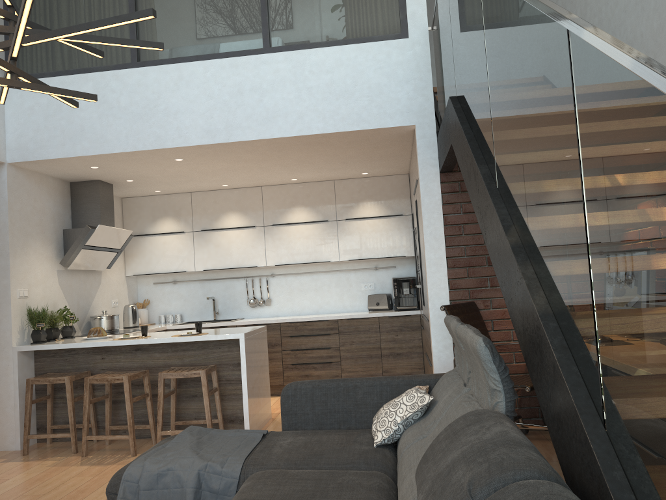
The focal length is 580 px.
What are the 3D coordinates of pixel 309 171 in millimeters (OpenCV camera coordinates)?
(-245, -831, 6115)

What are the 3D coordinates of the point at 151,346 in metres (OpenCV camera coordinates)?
(-1.54, 0.82, 4.91)

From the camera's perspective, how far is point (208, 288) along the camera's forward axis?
712 centimetres

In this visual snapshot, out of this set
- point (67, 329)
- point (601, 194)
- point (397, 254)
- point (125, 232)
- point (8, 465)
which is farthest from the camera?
point (397, 254)

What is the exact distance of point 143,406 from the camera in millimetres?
4887

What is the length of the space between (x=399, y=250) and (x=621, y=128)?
18.0 feet

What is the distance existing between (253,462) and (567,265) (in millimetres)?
1753

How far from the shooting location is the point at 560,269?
1563 millimetres

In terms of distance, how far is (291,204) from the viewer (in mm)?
6739

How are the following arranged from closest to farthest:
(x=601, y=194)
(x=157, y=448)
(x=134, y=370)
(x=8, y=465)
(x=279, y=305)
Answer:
(x=601, y=194)
(x=157, y=448)
(x=8, y=465)
(x=134, y=370)
(x=279, y=305)

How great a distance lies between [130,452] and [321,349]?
241 centimetres

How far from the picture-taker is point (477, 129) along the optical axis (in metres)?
2.78

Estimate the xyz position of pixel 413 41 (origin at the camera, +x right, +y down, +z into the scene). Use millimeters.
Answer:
(638, -1650, 4580)

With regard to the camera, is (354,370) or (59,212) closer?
(59,212)

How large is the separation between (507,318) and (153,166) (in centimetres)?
344

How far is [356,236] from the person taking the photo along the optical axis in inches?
261

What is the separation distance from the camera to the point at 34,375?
501 centimetres

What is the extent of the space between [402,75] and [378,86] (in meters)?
0.21

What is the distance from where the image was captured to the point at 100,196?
583 centimetres

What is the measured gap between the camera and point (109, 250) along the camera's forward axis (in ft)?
20.0

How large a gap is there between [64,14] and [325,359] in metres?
4.15

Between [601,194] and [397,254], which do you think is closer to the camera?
[601,194]

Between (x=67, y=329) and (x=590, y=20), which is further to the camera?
(x=67, y=329)
